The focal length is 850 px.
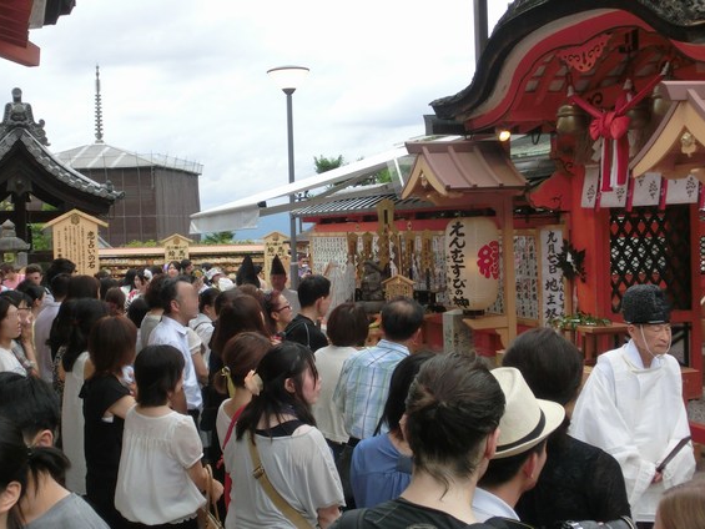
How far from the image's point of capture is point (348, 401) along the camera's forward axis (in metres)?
4.56

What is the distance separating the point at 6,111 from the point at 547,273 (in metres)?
13.7

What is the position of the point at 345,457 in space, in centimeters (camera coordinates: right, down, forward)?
(-4, 103, 456)

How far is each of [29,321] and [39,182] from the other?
459 inches

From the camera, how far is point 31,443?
2963mm

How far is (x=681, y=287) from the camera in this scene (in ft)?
30.1

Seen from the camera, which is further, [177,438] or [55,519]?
[177,438]

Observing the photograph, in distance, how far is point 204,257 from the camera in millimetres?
24078

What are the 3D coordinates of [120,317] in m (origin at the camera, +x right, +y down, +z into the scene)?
(-1.30, 0.30, 4.74)

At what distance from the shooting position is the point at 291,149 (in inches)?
504

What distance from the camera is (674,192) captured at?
321 inches

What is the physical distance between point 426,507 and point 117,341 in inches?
113

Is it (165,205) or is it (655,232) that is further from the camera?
(165,205)

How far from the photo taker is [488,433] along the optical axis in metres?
2.23

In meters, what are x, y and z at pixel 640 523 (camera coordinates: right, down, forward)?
(1.31, 1.18, 3.92)

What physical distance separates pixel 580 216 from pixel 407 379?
6435 millimetres

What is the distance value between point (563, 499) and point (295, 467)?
119 centimetres

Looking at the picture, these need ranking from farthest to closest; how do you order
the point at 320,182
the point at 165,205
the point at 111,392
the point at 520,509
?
the point at 165,205 → the point at 320,182 → the point at 111,392 → the point at 520,509

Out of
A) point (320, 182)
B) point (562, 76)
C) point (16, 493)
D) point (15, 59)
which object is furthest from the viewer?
point (320, 182)

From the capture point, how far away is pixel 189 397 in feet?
19.5

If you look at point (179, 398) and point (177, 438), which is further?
point (179, 398)

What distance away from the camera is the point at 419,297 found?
13125 millimetres

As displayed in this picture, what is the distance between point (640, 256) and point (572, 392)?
690 cm
